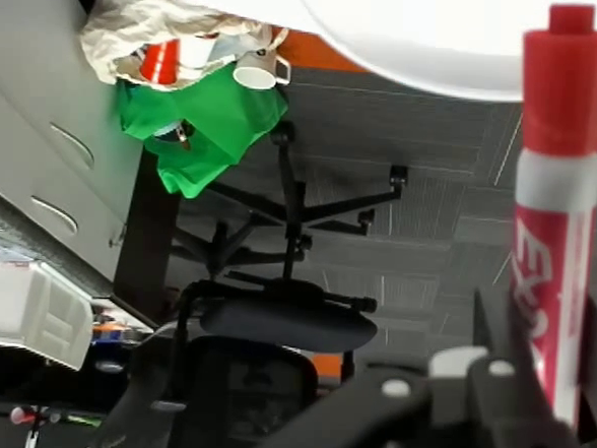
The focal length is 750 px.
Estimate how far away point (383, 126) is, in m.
2.118
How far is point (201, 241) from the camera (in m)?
3.039
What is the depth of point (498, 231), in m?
2.876
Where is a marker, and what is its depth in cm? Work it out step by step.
Position in the image: (560, 181)
Edges: (515, 209), (595, 217)
Size in the image = sqrt((595 - 515)^2 + (217 - 209)^2) = 80 px
Physical size: about 1.6 cm
Distance from the camera = focal length * physical size / size in the image = 750 * 1.6 / 80 = 15.0 cm
